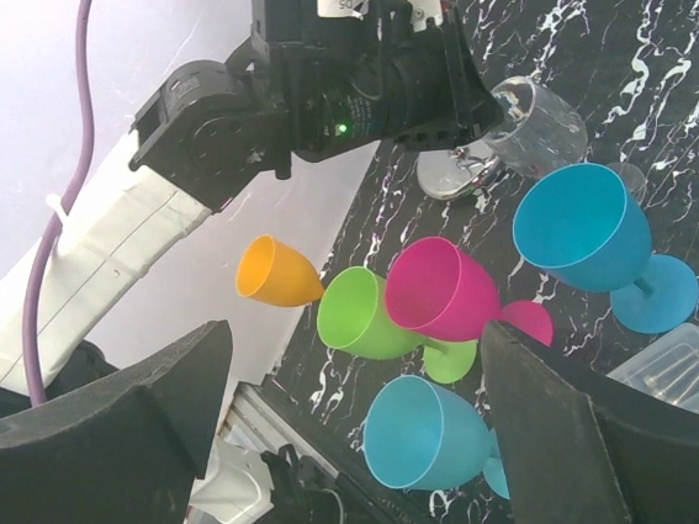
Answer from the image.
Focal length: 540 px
Operator: Would a 0.05 m slot accommodate the blue cup near 424,438 widthwise?
Robot: Nope.
Operator: Judging from the image, how far is the blue cup near 424,438 from the blue goblet near 581,222, in m?
Robot: 0.222
Operator: Planning a pinch grasp on the blue goblet near 581,222: how wide is it, in m?
Robot: 0.069
